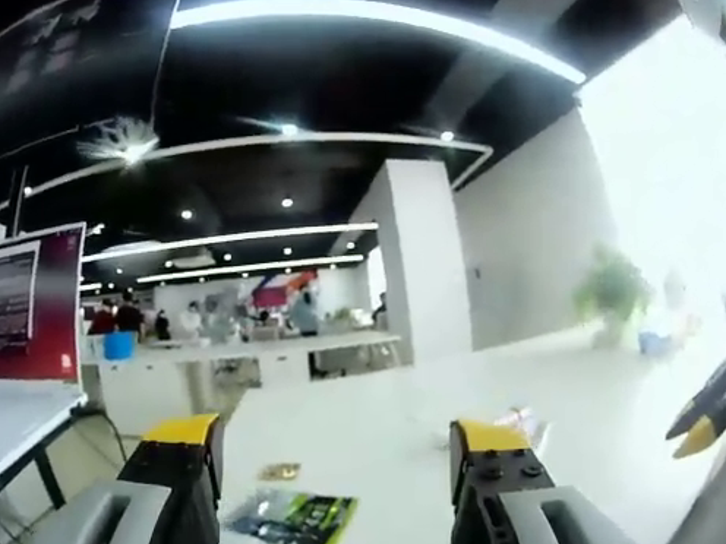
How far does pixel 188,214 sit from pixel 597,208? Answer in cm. 485.8 centimetres
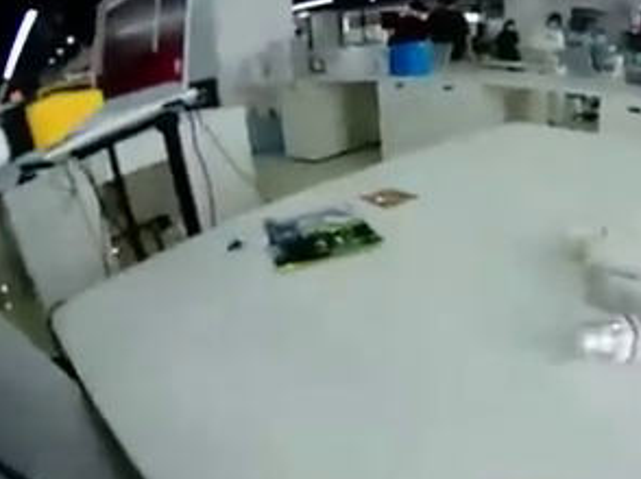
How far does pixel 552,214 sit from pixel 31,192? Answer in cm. 178.3 centimetres
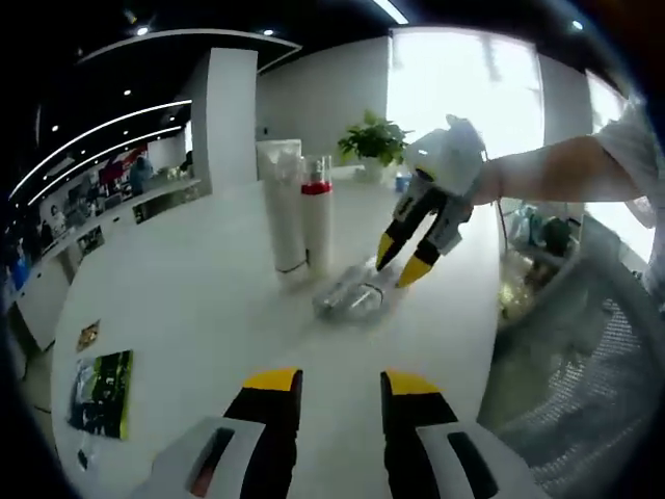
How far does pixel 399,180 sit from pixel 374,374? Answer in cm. 82.3 centimetres
